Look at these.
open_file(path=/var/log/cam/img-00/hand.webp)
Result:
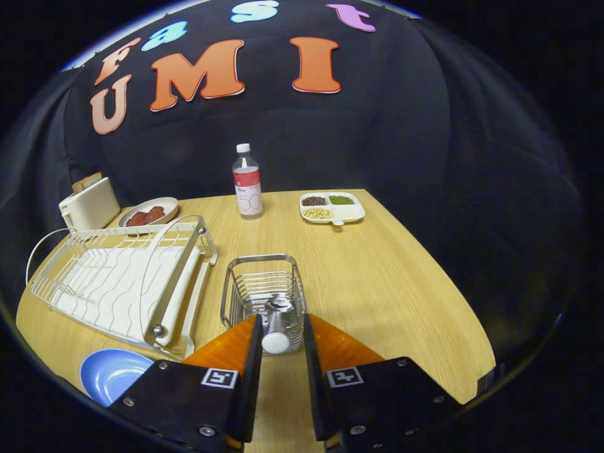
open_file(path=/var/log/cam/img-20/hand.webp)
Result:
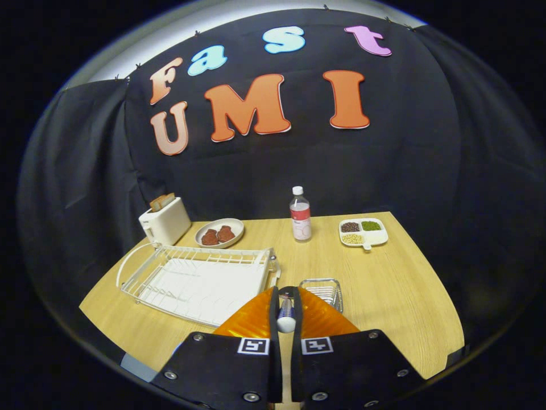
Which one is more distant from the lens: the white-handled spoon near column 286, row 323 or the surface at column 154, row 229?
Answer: surface at column 154, row 229
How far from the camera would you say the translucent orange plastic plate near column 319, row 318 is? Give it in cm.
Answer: 8.6
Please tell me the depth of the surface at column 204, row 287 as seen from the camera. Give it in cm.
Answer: 41.0
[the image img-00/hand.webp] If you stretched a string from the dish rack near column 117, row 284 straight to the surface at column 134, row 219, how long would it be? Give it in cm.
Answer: 29.3
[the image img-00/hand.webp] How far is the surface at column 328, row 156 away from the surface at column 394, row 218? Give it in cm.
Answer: 31.7
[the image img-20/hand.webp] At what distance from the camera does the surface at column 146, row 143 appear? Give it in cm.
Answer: 81.7
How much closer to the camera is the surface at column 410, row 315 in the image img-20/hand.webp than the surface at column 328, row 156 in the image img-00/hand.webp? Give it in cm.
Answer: 40.2
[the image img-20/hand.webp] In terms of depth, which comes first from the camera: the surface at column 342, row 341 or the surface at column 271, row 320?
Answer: surface at column 342, row 341
